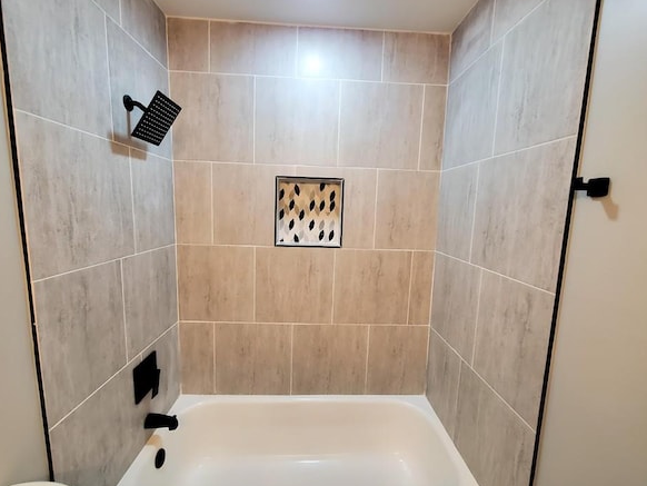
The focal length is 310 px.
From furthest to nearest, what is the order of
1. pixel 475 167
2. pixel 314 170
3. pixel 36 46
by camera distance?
pixel 314 170
pixel 475 167
pixel 36 46

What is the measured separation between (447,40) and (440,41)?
3cm

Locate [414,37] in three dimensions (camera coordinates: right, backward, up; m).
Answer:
(0.43, -1.49, 0.97)

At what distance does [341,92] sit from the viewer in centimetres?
150

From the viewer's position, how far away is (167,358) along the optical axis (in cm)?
147

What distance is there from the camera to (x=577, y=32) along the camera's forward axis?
77 cm

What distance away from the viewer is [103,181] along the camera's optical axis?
997 mm

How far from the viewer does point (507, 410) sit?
0.99 m

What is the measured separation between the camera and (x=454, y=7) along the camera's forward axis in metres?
1.30

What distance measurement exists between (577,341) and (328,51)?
4.80 ft

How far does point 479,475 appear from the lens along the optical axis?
1152 mm

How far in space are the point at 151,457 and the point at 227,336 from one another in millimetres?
571

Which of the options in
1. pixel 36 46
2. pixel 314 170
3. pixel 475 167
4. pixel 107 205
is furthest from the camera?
pixel 314 170

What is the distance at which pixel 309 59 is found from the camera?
147 centimetres

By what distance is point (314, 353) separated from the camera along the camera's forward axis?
5.42ft

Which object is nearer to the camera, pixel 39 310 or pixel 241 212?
pixel 39 310

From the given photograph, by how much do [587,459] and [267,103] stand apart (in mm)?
1635

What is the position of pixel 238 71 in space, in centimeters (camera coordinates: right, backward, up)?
(-40, -146, 80)

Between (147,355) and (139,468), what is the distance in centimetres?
42

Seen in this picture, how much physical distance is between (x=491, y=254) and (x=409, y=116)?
80 cm

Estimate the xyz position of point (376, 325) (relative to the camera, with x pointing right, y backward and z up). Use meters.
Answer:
(0.28, -1.64, -0.44)

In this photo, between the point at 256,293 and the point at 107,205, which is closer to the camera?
the point at 107,205

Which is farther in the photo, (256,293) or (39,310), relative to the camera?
(256,293)
